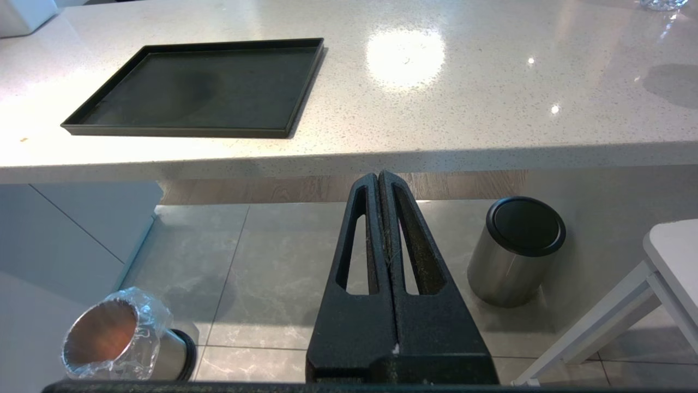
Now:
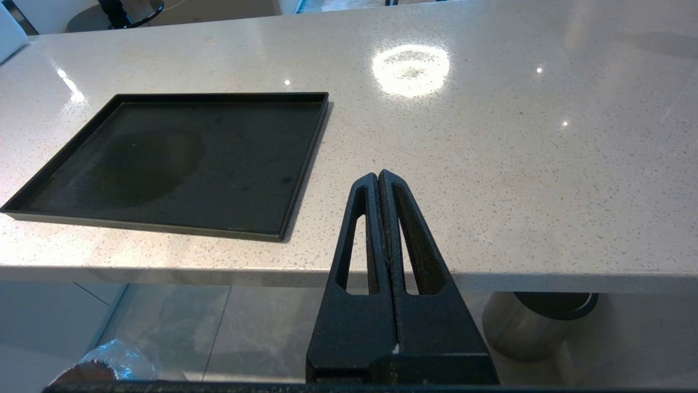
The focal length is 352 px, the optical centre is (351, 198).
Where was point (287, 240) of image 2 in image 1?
[291, 137]
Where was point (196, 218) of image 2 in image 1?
[218, 126]
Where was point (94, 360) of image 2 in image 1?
[116, 299]
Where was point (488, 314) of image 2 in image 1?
[474, 264]
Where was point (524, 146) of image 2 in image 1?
[480, 71]
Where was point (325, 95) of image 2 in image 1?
[320, 40]
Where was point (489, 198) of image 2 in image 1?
[449, 105]
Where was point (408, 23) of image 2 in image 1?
out of view
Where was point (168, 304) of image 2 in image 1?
[178, 265]
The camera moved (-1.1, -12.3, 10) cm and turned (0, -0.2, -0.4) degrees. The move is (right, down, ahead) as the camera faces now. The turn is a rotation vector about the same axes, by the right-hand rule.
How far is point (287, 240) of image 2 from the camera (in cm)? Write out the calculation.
In image 1: (291, 137)
Lens distortion: small
With the camera's turn undone = (291, 137) rotated by (0, 0.2, 0.4) degrees = (293, 137)
Parallax in y = 137 − 240 = -103 px
Pixels from centre = 137 − 198 = -61 px
Depth = (focal length × move down − pixels from centre × move ahead) ÷ parallax = (352 × (-12.3) − (-61) × 10) ÷ (-103) = (-4329.6 − (-610)) ÷ (-103) = -3719.6 ÷ (-103) = 36.1 cm
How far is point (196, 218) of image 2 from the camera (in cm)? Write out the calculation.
In image 1: (218, 126)
Lens distortion: small
With the camera's turn undone = (218, 126) rotated by (0, 0.2, 0.4) degrees = (220, 125)
Parallax in y = 125 − 218 = -93 px
Pixels from centre = 125 − 198 = -73 px
Depth = (focal length × move down − pixels from centre × move ahead) ÷ parallax = (352 × (-12.3) − (-73) × 10) ÷ (-93) = (-4329.6 − (-730)) ÷ (-93) = -3599.6 ÷ (-93) = 38.7 cm
